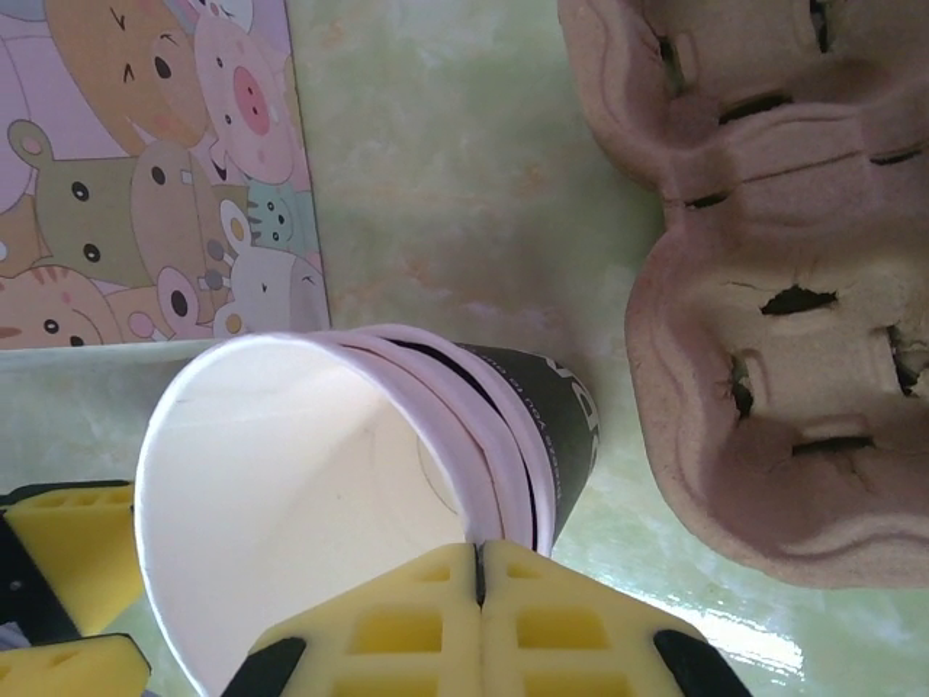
Toward the brown pulp cup carrier located at x=772, y=116 in the image: is the innermost cup located at x=288, y=479 moved up or down?
A: down
B: up
B
Toward which side of the frame must the brown pulp cup carrier located at x=772, y=116 be moved to get to the innermost cup located at x=288, y=479? Choose left or right.
A: right
B: left
B
